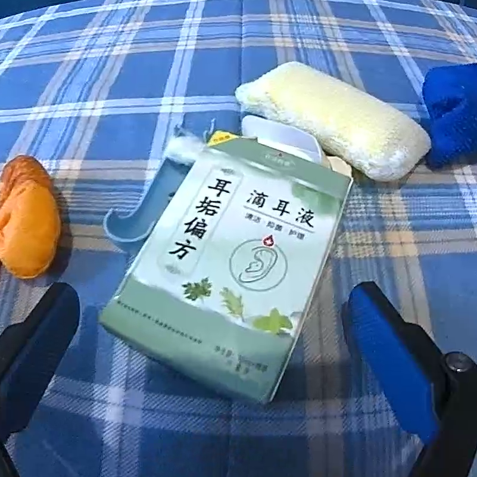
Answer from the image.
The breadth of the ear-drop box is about 5.5 centimetres.
